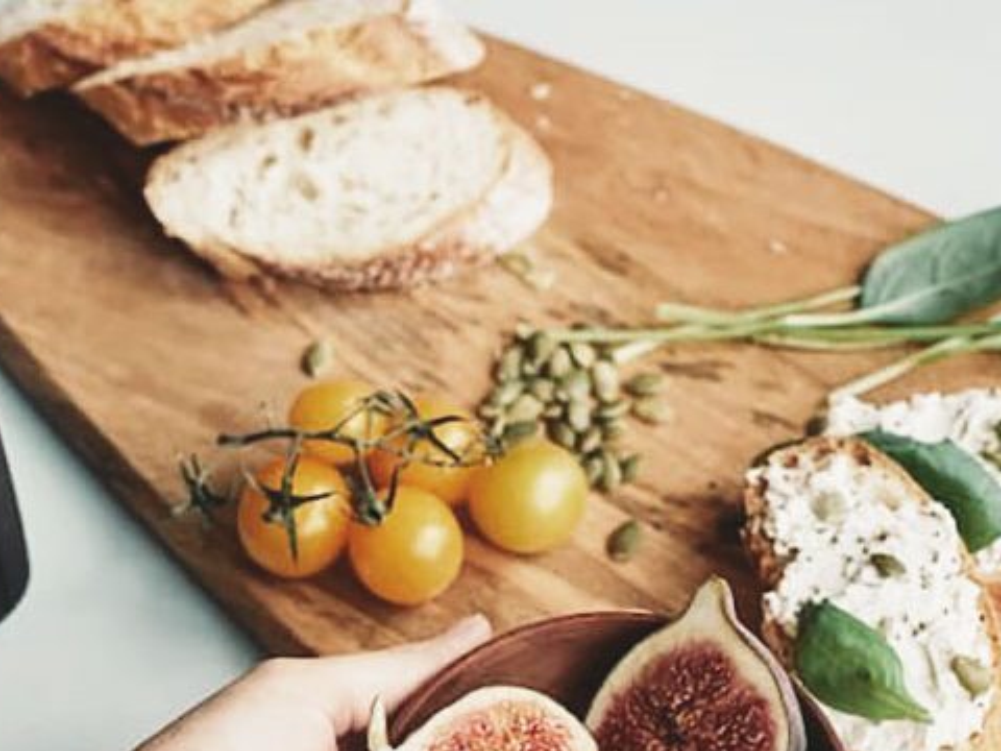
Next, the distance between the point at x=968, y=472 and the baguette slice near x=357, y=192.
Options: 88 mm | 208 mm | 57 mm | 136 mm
208 mm
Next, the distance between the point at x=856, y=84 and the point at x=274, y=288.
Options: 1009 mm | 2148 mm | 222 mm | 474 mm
222 mm
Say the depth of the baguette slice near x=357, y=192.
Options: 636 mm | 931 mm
931 mm
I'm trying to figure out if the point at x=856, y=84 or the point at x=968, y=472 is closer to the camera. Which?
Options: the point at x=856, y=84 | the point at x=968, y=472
the point at x=968, y=472
